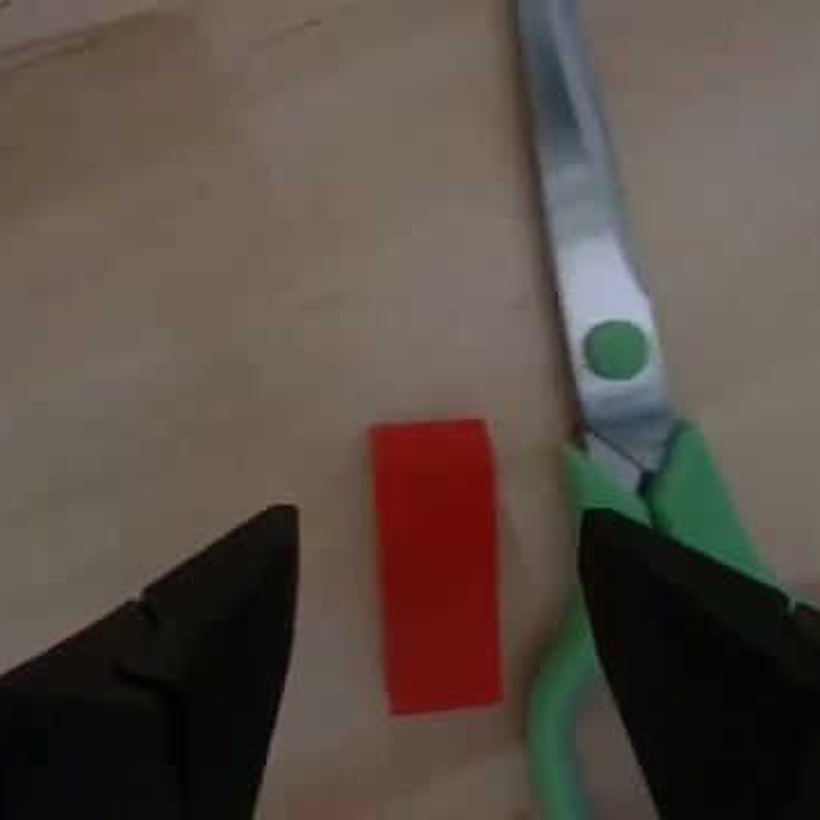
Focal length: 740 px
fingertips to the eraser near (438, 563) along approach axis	0.014 m
